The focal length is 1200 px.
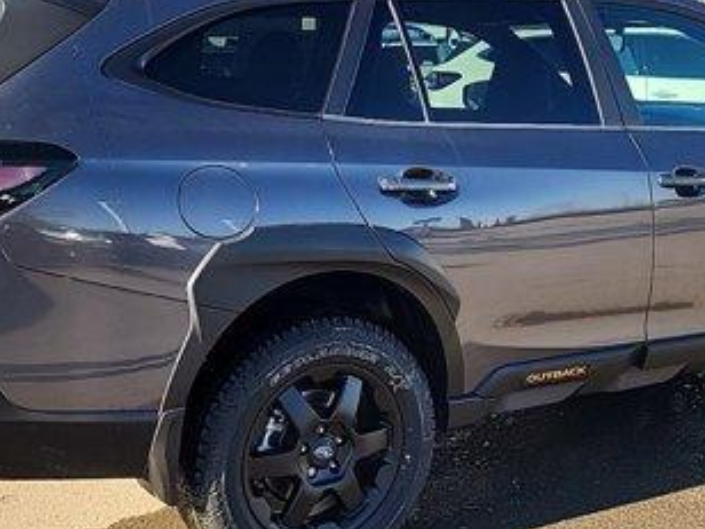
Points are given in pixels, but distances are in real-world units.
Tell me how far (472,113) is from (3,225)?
4.90 ft

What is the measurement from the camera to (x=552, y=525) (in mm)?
4025

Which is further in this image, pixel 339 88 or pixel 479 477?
pixel 479 477

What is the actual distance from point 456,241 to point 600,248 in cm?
58

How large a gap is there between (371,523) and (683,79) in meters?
2.31

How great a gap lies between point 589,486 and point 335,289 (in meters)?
1.43

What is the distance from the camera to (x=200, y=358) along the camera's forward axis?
10.5 feet

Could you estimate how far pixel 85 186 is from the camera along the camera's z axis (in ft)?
9.90

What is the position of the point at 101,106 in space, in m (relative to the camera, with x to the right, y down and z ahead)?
(-0.65, -0.41, 3.12)

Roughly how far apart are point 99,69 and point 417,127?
0.95 metres

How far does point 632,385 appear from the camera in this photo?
4212 mm

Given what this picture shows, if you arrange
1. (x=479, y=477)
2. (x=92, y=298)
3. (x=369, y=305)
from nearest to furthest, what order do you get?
(x=92, y=298) < (x=369, y=305) < (x=479, y=477)

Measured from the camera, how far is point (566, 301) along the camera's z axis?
381 centimetres

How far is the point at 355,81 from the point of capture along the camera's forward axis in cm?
354

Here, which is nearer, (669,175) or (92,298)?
(92,298)

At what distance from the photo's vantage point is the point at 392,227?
342 cm

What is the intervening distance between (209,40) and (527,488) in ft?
6.64

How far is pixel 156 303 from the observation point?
3118 mm

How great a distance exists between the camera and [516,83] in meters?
3.88

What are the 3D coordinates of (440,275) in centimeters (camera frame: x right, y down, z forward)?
(26, 3, 352)

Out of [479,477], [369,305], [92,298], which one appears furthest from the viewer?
[479,477]

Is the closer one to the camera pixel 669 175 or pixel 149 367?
pixel 149 367

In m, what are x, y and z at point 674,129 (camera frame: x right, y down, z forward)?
(1.12, -0.47, 4.14)
